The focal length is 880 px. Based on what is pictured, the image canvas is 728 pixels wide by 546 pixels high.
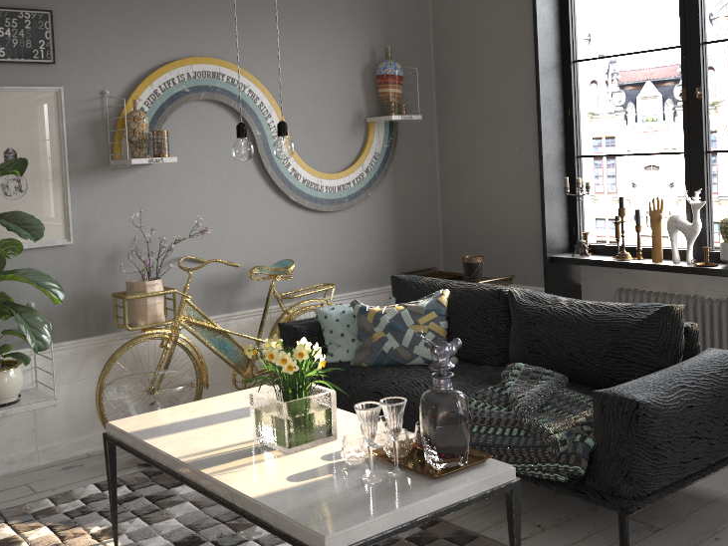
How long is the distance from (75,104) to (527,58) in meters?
2.67

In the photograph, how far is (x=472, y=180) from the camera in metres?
5.85

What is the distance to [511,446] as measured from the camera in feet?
11.2

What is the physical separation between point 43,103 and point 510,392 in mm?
2686

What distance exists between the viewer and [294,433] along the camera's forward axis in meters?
2.94

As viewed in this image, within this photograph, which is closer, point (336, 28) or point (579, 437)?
point (579, 437)

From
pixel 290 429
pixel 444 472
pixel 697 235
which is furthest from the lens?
pixel 697 235

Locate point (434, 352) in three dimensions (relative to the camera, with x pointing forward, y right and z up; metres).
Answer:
(2.69, 0.21, -0.24)

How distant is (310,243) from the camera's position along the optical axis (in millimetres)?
5491

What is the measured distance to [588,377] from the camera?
3855mm

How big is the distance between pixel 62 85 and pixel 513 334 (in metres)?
2.59

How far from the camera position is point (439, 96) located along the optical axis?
6.00 m

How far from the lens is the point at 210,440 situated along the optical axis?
123 inches

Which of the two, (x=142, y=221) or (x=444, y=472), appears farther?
(x=142, y=221)

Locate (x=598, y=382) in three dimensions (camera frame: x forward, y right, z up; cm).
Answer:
(383, 101, -47)

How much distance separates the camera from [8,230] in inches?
158

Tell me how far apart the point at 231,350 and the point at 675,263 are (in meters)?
2.50

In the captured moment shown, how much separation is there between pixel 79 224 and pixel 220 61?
122 cm

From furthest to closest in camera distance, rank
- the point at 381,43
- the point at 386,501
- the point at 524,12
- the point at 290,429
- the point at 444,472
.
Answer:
the point at 381,43, the point at 524,12, the point at 290,429, the point at 444,472, the point at 386,501

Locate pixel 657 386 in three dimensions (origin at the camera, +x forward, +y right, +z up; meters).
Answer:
(3.24, 1.07, -0.41)

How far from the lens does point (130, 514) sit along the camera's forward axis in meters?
3.81

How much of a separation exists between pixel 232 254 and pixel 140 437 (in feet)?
6.78

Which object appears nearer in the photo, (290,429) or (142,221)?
(290,429)
